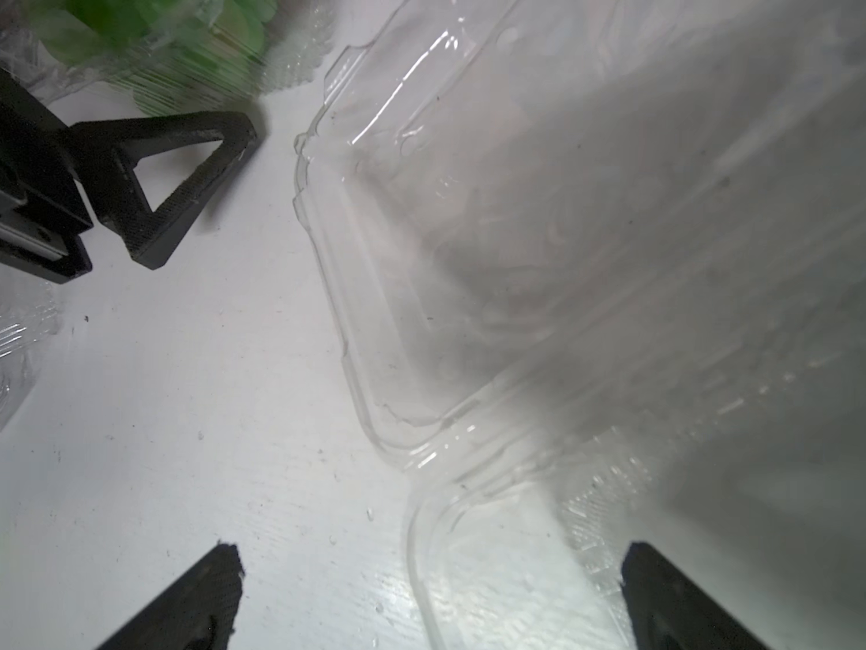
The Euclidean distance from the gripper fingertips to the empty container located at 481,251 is 9 cm.
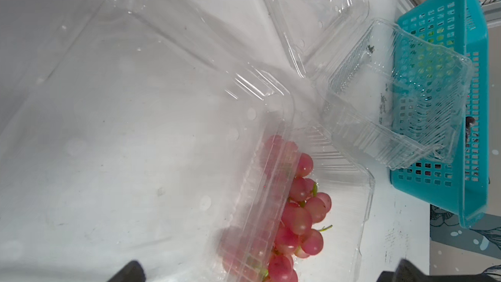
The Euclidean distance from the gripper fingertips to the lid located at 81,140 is 12 cm.
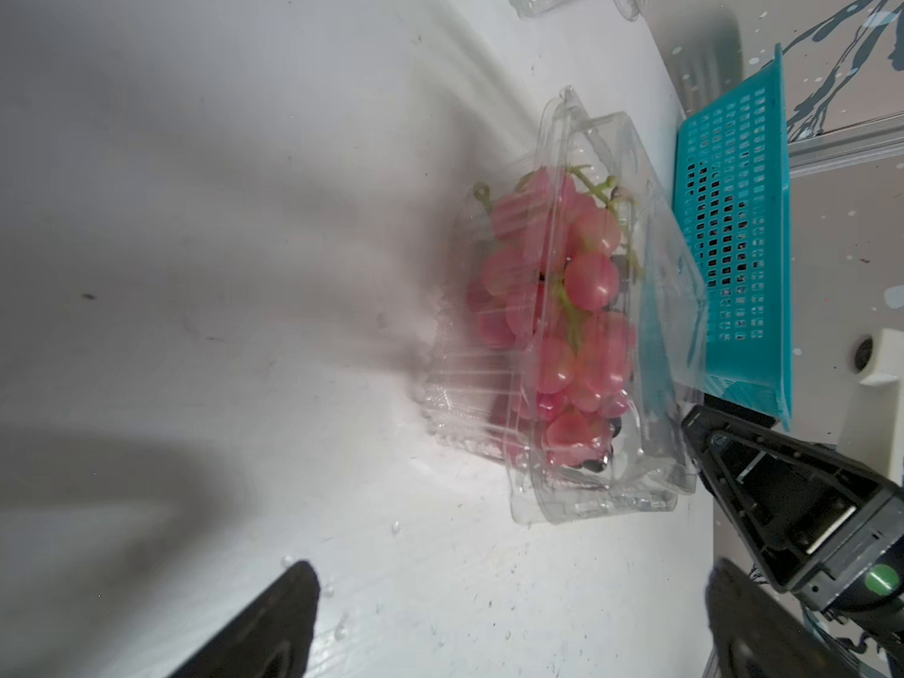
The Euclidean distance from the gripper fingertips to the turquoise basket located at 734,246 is 40 cm.
